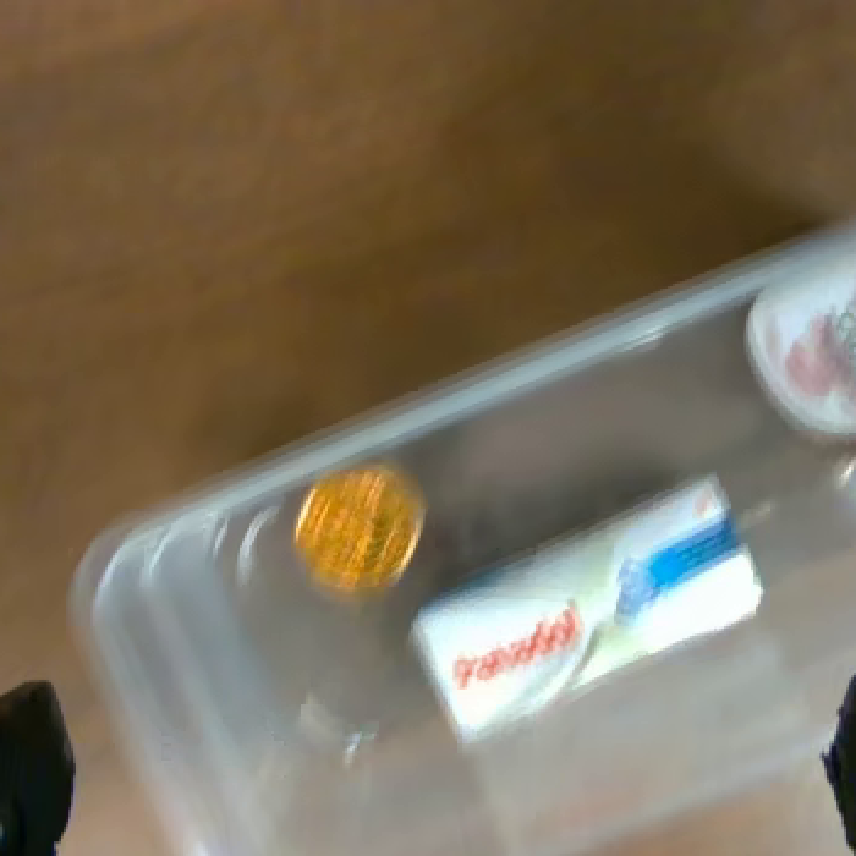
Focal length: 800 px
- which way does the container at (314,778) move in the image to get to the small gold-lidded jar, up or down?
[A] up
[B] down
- A
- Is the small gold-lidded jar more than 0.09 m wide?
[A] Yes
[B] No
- B
